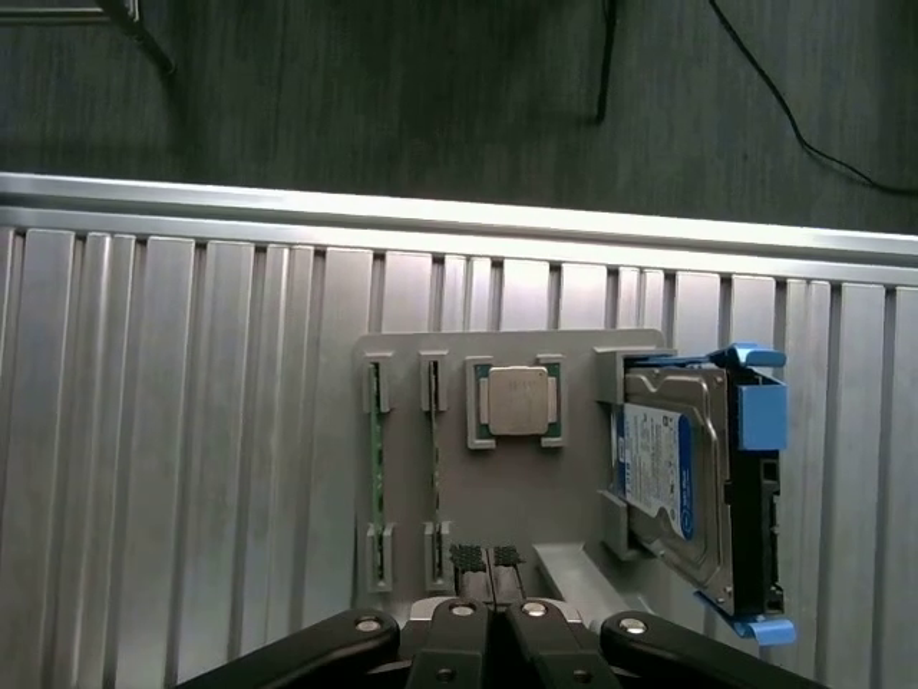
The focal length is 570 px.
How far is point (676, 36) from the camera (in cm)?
129.0
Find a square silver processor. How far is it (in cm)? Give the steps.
Position in the image: (518, 402)
Edges: (482, 401), (551, 401)
Size in pixels = 551 - 482 = 69 px
Physical size ~ 4.4 cm
Distance = focal length * physical size / size in pixels = 570 * 4.4 / 69 = 36.3 cm
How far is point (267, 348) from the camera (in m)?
0.376
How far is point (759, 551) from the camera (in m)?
0.228
